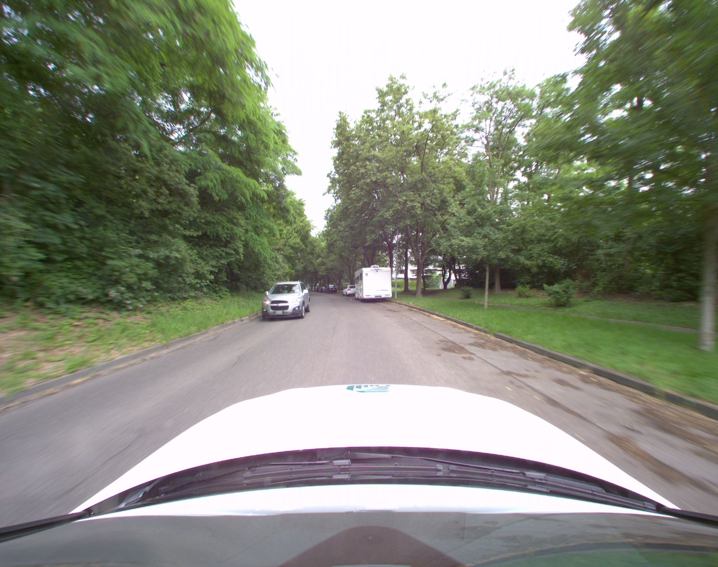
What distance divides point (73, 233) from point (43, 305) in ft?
6.09

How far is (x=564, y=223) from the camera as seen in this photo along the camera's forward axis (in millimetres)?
6412

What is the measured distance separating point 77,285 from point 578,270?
80.6 ft

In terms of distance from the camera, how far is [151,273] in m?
8.17

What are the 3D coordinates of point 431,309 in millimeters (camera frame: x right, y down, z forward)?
(3627, 1293, 13502)

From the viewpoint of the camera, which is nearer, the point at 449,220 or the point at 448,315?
the point at 448,315

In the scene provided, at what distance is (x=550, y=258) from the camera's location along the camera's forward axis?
17977 millimetres

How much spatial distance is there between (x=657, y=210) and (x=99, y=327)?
1234 centimetres

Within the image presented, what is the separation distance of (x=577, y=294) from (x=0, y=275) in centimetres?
2427

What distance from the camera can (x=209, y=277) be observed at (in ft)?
39.9

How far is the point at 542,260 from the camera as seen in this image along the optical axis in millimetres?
18824

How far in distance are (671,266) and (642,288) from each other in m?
4.59

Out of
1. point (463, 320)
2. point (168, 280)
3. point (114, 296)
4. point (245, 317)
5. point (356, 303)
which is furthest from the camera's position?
point (356, 303)

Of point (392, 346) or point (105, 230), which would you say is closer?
point (392, 346)

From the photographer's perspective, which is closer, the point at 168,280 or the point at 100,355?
the point at 100,355

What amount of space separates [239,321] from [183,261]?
3.19 metres

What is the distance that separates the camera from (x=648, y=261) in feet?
39.2

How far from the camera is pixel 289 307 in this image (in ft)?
40.4

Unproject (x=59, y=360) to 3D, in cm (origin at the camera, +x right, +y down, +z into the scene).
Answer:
(-532, 135, 494)

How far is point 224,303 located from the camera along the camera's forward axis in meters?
13.9

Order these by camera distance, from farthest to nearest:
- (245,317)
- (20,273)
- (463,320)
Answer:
(245,317), (463,320), (20,273)

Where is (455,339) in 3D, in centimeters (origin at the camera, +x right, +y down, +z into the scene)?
(262, 148, 726)

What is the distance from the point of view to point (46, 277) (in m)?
6.58
